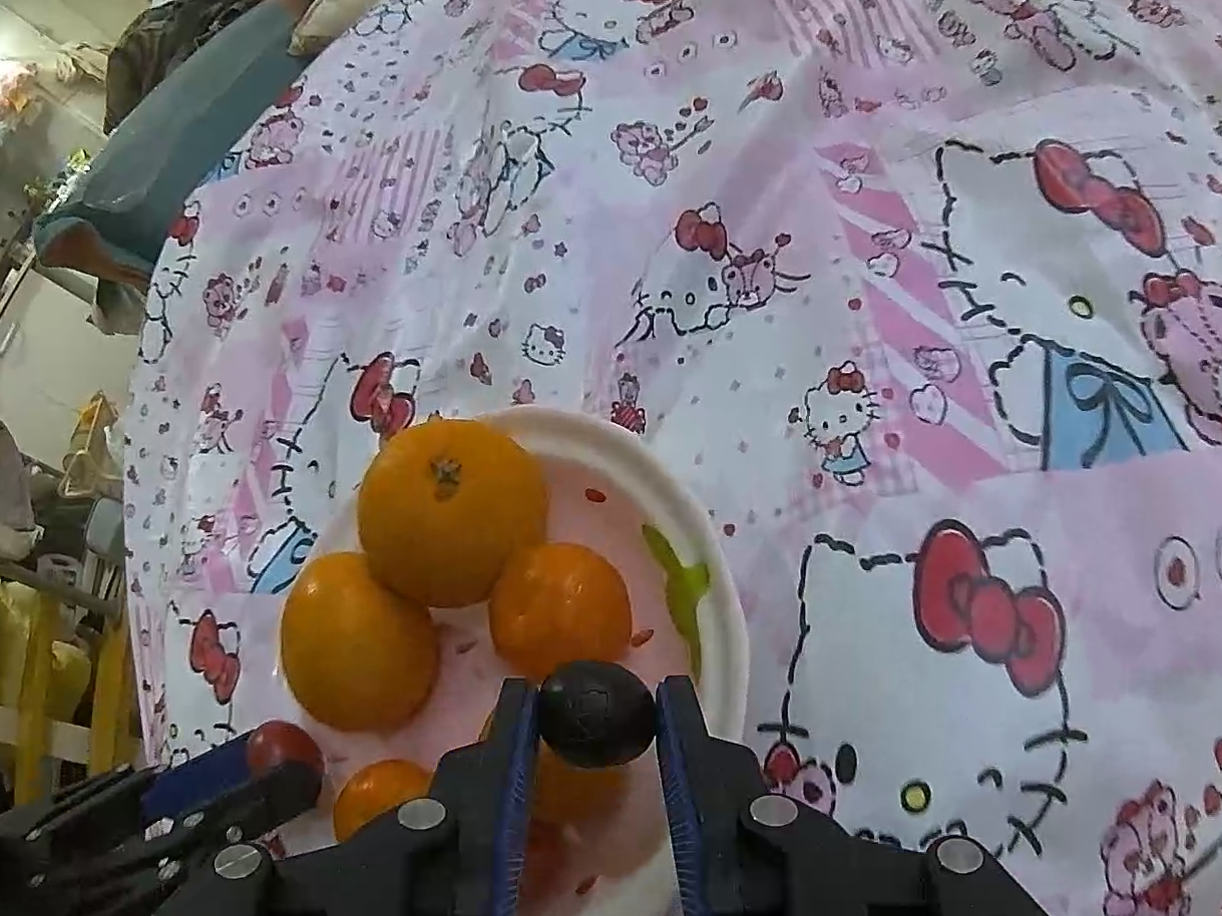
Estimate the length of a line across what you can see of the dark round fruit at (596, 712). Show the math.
Real size ≈ 2.1 cm
Edges: (596, 661), (596, 768)
Size in pixels = 768 − 661 = 107 px
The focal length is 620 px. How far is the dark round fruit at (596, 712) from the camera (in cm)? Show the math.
Distance from the camera = focal length × real size / size in pixels = 620 × 2.1 / 107 = 12.2 cm
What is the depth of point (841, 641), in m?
0.14
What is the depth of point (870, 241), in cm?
17.9
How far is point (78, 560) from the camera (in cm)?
162.5
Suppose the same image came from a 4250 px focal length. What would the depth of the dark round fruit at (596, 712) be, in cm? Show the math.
Distance from the camera = focal length × real size / size in pixels = 4250 × 2.1 / 107 = 83.4 cm
